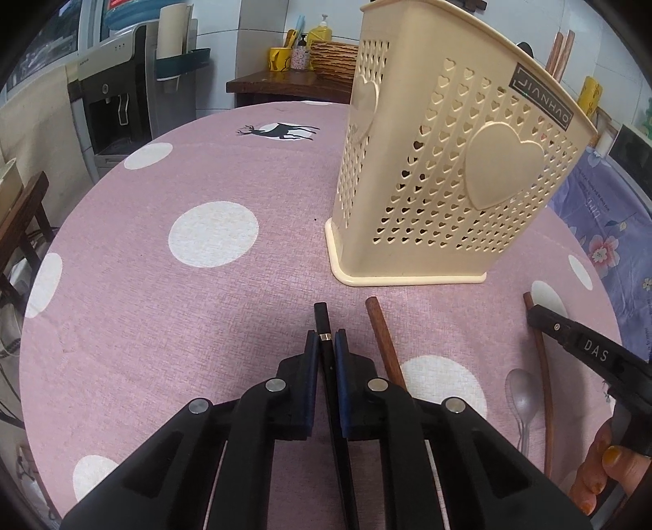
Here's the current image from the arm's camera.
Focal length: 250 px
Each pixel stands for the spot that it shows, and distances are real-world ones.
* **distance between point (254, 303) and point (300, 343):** 3.6 centimetres
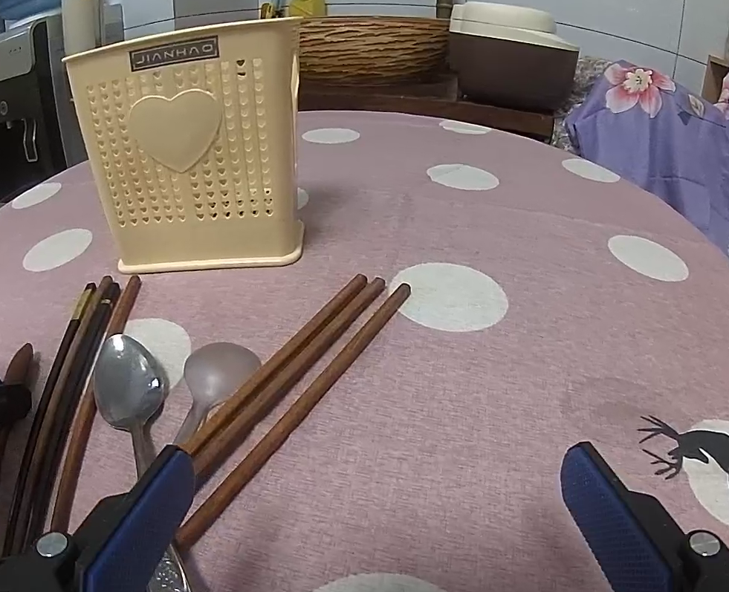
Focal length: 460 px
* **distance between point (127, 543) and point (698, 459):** 22.5 centimetres
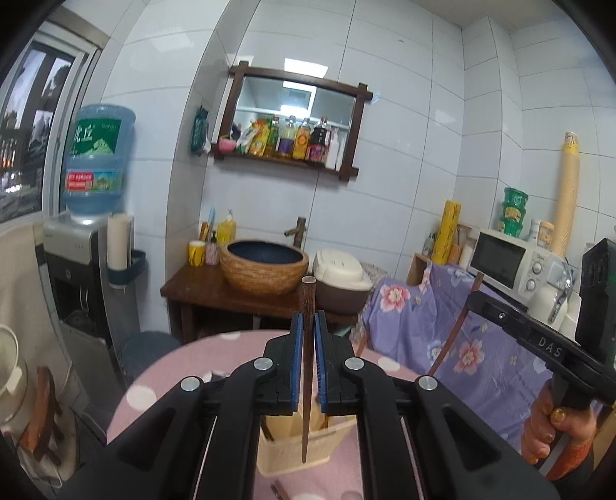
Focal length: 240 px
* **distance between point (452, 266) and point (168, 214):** 134.5 centimetres
